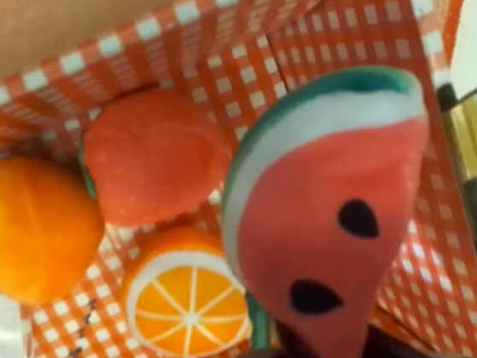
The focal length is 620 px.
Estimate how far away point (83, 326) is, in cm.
28.8
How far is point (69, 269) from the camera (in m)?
0.236
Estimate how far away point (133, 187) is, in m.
0.219
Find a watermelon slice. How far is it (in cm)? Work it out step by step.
Position in the image: (326, 212)
Edges: (225, 193), (399, 249)
Size in pixels = √((399 - 225)² + (249 - 193)²) = 183 px
True size ≈ 4.0 cm
Depth = focal length · true size / size in pixels = 620 · 4.0 / 183 = 13.6 cm
